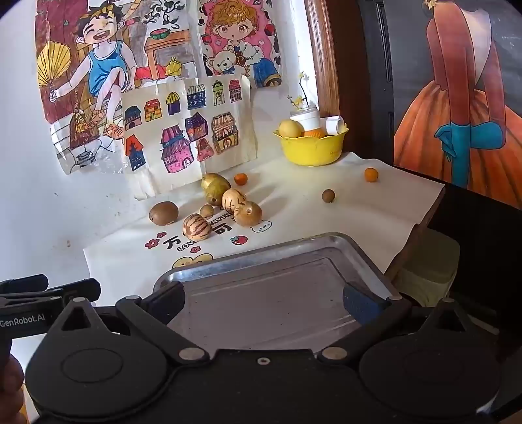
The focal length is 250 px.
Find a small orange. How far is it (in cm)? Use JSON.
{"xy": [370, 173], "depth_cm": 52.8}
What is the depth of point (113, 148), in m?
0.441
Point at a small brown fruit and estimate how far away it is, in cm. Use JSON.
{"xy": [163, 214], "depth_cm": 47.7}
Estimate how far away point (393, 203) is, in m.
0.448
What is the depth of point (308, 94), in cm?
68.8
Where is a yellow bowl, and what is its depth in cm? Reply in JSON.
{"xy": [303, 150], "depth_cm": 60.5}
